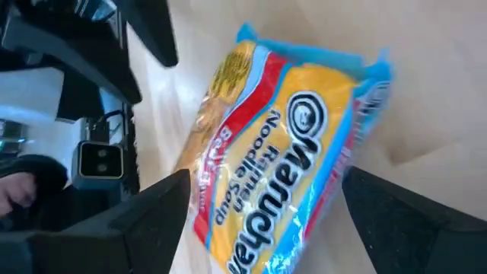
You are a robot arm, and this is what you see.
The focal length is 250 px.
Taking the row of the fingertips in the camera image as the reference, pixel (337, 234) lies below it.
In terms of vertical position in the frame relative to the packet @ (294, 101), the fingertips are further down.
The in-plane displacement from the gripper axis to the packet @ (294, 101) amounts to 1.3 centimetres to the right and 3.0 centimetres up.
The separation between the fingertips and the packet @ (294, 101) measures 3.8 centimetres.
